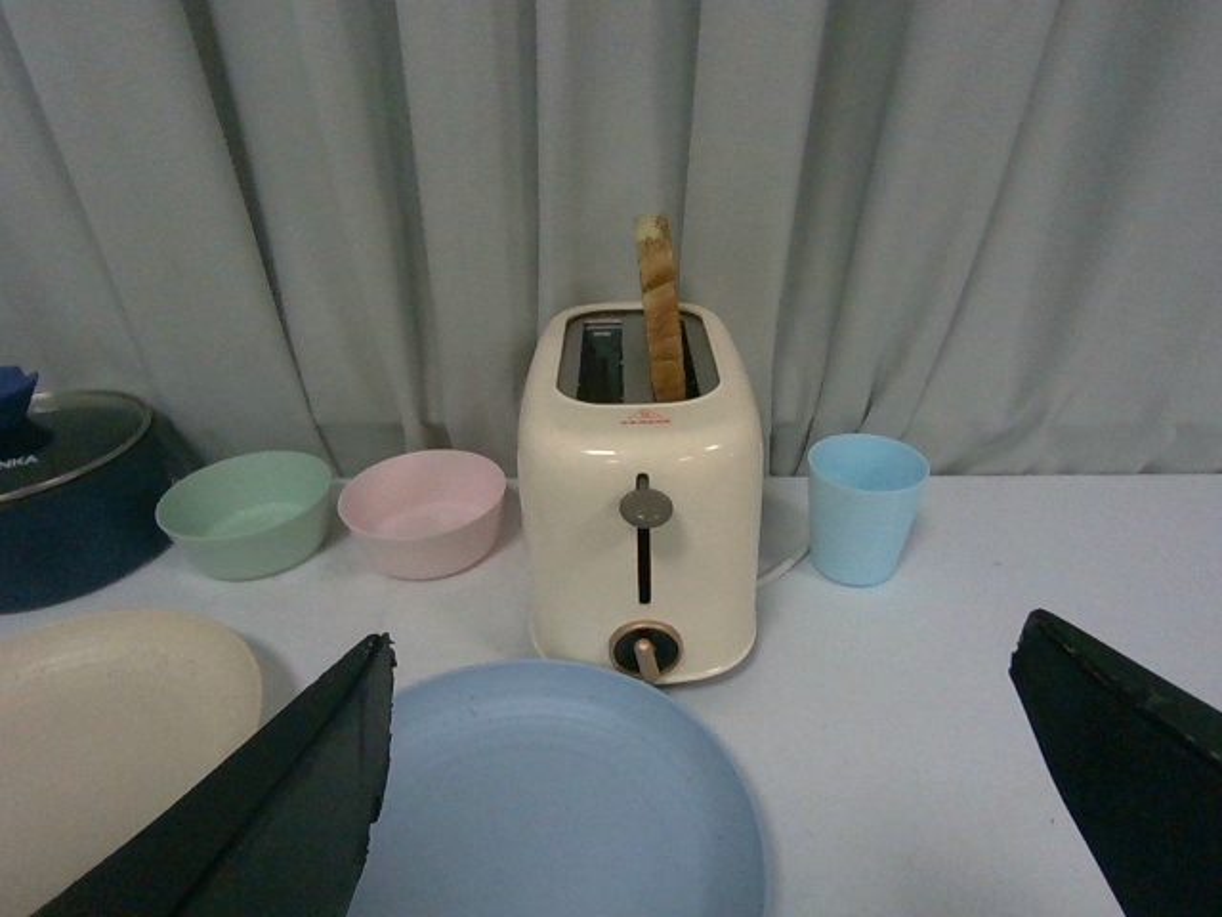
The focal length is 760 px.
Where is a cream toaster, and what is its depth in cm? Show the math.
Position in the image: (642, 488)
Opposite edges: (520, 492), (760, 492)
Span in the image = 760 - 520 = 240 px
Real span ≈ 12.1 cm
Depth = focal length * real span / span in the image = 760 * 12.1 / 240 = 38.3 cm
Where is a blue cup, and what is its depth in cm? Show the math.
Position in the image: (846, 533)
Opposite edges: (868, 434), (868, 585)
Span in the image = 585 - 434 = 151 px
Real span ≈ 10.3 cm
Depth = focal length * real span / span in the image = 760 * 10.3 / 151 = 51.8 cm
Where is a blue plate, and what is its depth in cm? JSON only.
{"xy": [554, 788], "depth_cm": 37.3}
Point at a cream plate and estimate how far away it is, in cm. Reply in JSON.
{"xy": [125, 705], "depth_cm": 42.4}
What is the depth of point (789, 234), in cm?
49.1
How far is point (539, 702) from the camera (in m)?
0.411
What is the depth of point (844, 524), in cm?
48.5
